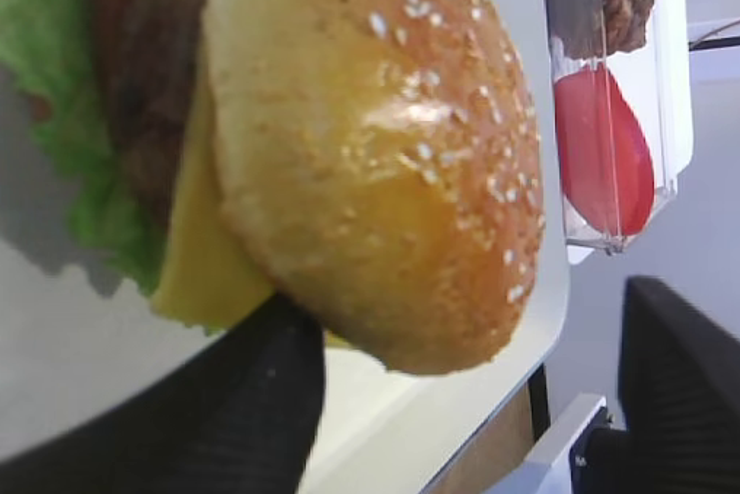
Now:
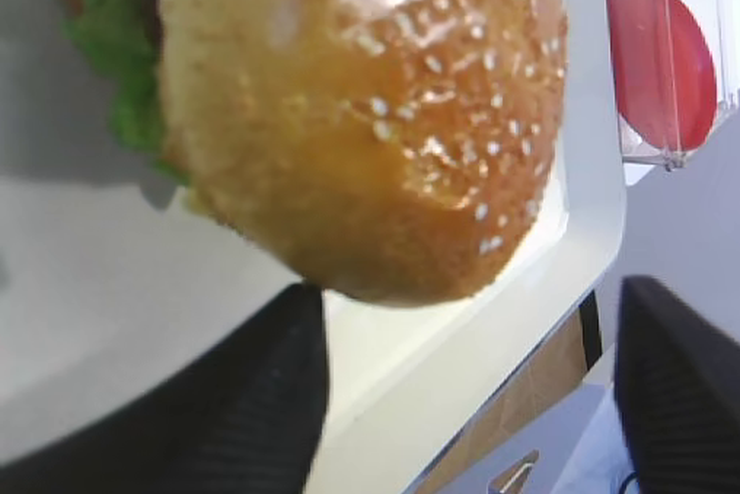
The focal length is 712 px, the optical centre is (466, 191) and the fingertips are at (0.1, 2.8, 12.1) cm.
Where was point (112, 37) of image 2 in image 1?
[78, 137]
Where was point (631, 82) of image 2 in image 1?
[575, 169]
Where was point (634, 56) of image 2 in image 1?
[578, 145]
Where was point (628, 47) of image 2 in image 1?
[573, 137]
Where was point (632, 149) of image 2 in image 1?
[576, 231]
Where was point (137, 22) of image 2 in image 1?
[101, 123]
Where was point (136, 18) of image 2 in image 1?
[100, 119]
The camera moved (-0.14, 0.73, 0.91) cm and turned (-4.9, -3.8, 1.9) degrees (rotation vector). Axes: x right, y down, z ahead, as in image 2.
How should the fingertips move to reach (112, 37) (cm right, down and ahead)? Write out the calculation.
In image 1: (78, 137)
Lens distortion: small
Without the rotation = (78, 137) rotated by (4.9, 3.8, -1.9) degrees = (131, 90)
Disparity in y = 90 − 37 = 53 px
Pixels from centre = 90 − 191 = -101 px
Depth = (focal length × move down − pixels from centre × move ahead) ÷ disparity = (712 × 0.73 − (-101) × 0.91) ÷ 53 = (519.76 − (-91.91)) ÷ 53 = 611.67 ÷ 53 = 11.5 cm
Right of the camera = (x − centre x) × depth ÷ focal length = (112 − 466) × 11.5 ÷ 712 = -5.7 cm
Down from the camera = (y − centre y) × depth ÷ focal length = (37 − 191) × 11.5 ÷ 712 = -2.5 cm
Offset = (right, down, depth) − fingertips = (-5.7, -2.5, 11.5) − (0.1, 2.8, 12.1) = (-5.8, -5.3, -0.6) cm
Would the fingertips close on that exact spot? no
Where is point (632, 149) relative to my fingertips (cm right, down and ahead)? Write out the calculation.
In image 1: (576, 231)
Lens distortion: small
Without the rotation = (576, 231) rotated by (4.9, 3.8, -1.9) degrees = (625, 166)
Disparity in y = 166 − 149 = 17 px
Pixels from centre = 166 − 191 = -25 px
Depth = (focal length × move down − pixels from centre × move ahead) ÷ disparity = (712 × 0.73 − (-25) × 0.91) ÷ 17 = (519.76 − (-22.75)) ÷ 17 = 542.51 ÷ 17 = 31.9 cm
Right of the camera = (x − centre x) × depth ÷ focal length = (632 − 466) × 31.9 ÷ 712 = 7.4 cm
Down from the camera = (y − centre y) × depth ÷ focal length = (149 − 191) × 31.9 ÷ 712 = -1.9 cm
Offset = (right, down, depth) − fingertips = (7.4, -1.9, 31.9) − (0.1, 2.8, 12.1) = (7.3, -4.7, 19.8) cm
Would the fingertips close on that exact spot? no
